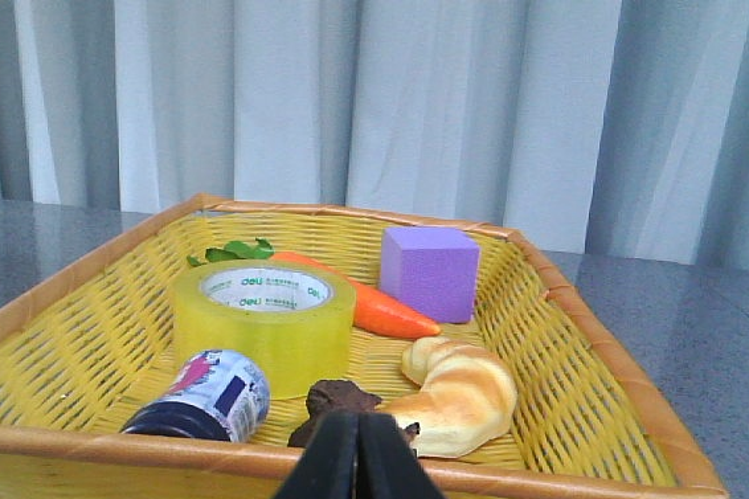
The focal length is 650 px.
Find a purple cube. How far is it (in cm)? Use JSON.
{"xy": [426, 272], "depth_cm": 47.4}
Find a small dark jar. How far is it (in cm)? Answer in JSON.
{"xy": [208, 397], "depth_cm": 26.9}
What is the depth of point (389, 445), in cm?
9.9
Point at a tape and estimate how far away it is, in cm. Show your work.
Location: (265, 327)
Endpoints: (175, 330), (351, 330)
Span in the image = 351 - 175 = 176 px
Physical span ≈ 10.2 cm
Depth = focal length * physical span / span in the image = 650 * 10.2 / 176 = 37.7 cm
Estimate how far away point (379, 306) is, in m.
0.46
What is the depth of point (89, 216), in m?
0.69
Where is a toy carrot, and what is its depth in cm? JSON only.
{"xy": [381, 306], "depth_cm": 46.2}
